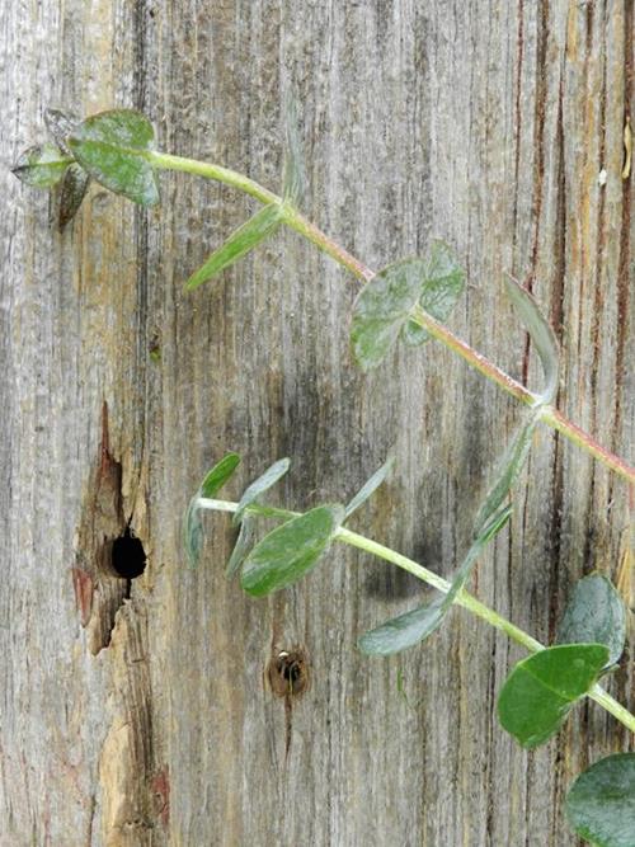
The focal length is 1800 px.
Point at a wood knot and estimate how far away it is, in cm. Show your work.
Pixel: (288, 672)
Edges: (285, 696), (294, 648)
Size in the image = √((294 − 285)² + (696 − 648)²) = 49 px
Physical size ≈ 1.4 cm
Distance = focal length × physical size / size in the image = 1800 × 1.4 / 49 = 51.4 cm
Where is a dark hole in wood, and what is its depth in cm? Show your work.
Pixel: (128, 555)
Edges: (126, 527), (130, 578)
Size in the image = √((130 − 126)² + (578 − 527)²) = 51 px
Physical size ≈ 1.4 cm
Distance = focal length × physical size / size in the image = 1800 × 1.4 / 51 = 49.4 cm
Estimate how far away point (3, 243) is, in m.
0.487
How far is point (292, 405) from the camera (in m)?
0.498
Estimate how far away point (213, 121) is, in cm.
49.0
